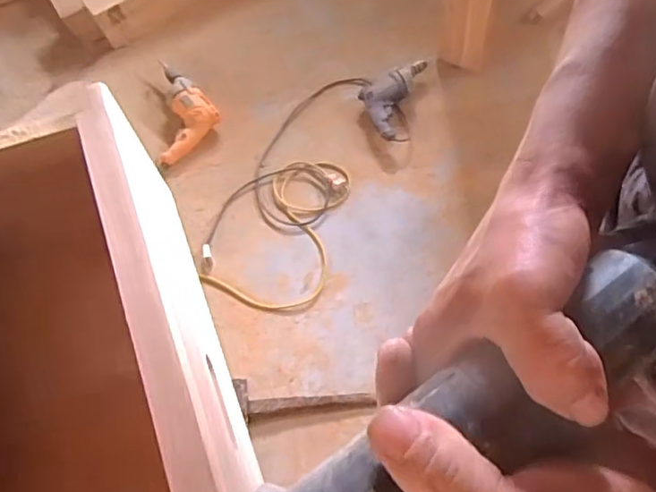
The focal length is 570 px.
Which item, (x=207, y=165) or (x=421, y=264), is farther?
(x=207, y=165)

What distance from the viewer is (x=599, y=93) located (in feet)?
0.843

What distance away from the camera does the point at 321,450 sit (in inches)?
48.61

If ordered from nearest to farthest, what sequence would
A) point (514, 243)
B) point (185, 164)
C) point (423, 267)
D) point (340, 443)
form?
point (514, 243), point (340, 443), point (423, 267), point (185, 164)

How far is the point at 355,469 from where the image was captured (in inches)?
8.46

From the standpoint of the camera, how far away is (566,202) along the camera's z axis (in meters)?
0.233

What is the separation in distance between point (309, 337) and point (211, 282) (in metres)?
0.278

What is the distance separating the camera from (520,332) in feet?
0.650

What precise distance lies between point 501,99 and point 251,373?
102.8 cm

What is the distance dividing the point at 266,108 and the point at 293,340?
710 mm

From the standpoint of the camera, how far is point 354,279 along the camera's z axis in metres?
1.409

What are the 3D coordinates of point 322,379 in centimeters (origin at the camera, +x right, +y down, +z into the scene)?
(-1.0, 30.5, 128.8)

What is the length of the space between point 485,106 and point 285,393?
96.9 centimetres

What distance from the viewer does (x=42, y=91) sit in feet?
6.095

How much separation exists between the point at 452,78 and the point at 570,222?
1.489m

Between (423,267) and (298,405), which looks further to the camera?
(423,267)

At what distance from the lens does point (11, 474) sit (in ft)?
1.547

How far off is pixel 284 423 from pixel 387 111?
864 mm

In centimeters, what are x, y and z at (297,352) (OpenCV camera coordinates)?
(-6.8, 24.8, 133.0)

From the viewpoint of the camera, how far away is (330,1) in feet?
6.507

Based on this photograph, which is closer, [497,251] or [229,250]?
[497,251]

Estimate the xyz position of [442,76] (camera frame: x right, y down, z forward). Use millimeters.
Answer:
(331, -487, 1615)

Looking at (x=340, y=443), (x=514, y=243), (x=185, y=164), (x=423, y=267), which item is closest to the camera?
(x=514, y=243)
